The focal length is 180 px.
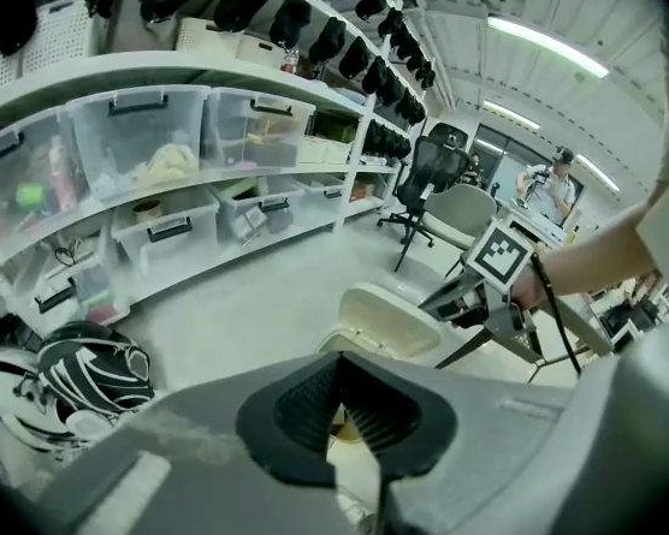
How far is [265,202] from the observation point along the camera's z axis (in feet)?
2.614

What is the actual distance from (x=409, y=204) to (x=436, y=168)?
0.403m

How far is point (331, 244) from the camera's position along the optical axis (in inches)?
57.37

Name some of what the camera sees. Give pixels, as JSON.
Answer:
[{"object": "lid", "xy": [389, 321]}]

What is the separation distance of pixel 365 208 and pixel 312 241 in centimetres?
76.0

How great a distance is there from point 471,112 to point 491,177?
5.350 ft

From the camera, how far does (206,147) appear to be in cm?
50.9

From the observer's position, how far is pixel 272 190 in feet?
3.397

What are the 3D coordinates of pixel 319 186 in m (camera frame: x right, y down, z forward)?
(-0.124, -0.669, 1.420)

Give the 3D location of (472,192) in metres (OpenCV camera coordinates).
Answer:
(0.738, -0.392, 0.792)

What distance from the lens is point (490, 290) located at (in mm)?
192

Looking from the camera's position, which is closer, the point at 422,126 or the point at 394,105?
the point at 394,105

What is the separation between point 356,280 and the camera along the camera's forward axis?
3.915ft

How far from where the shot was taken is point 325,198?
1.198 m

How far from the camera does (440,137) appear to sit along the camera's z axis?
3.699 ft

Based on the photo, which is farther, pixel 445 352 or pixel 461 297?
pixel 445 352

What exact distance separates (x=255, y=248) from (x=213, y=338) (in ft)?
1.732

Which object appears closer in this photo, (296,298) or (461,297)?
(461,297)
